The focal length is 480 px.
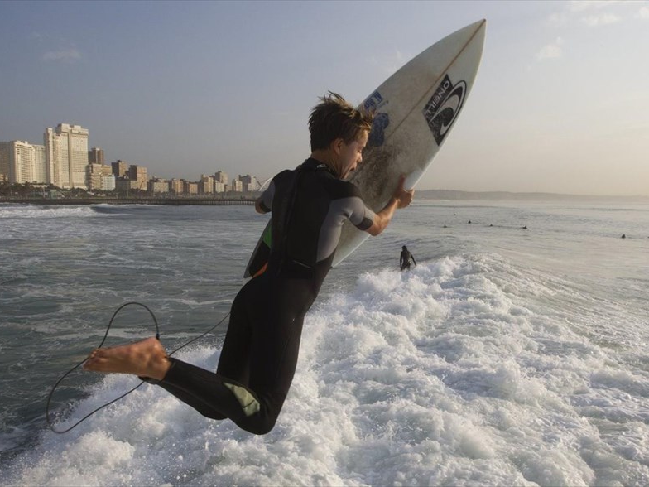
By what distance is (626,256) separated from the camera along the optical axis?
28.6 meters

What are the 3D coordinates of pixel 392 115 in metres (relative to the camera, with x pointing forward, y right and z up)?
(4.98, 0.70, 1.31)

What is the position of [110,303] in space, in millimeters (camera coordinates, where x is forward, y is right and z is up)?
(14378, -6448, -1807)

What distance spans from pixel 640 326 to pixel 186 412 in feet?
37.3

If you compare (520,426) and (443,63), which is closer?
(443,63)

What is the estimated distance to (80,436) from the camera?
6476 millimetres

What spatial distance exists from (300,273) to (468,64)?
3817 mm

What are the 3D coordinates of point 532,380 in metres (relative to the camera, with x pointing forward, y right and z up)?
(8.07, 3.44, -2.27)

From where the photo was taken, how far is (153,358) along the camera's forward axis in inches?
84.4

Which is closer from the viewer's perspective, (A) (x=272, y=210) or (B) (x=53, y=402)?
(A) (x=272, y=210)

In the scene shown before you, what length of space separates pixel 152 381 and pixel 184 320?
35.3 feet

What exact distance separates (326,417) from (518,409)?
9.36 ft

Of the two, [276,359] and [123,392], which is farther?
[123,392]

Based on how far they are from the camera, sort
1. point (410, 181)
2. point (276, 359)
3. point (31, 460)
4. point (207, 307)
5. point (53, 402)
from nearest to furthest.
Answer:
point (276, 359) → point (410, 181) → point (31, 460) → point (53, 402) → point (207, 307)

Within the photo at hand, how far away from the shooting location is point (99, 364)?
1997 mm

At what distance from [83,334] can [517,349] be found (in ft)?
31.9

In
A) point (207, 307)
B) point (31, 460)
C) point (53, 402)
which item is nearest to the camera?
point (31, 460)

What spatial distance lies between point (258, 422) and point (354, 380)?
5883mm

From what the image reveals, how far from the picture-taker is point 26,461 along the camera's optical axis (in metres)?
6.06

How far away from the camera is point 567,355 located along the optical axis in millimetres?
9596

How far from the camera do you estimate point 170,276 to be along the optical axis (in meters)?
19.0

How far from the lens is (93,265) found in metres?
21.3

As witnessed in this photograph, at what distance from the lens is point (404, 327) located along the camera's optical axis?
36.4 feet
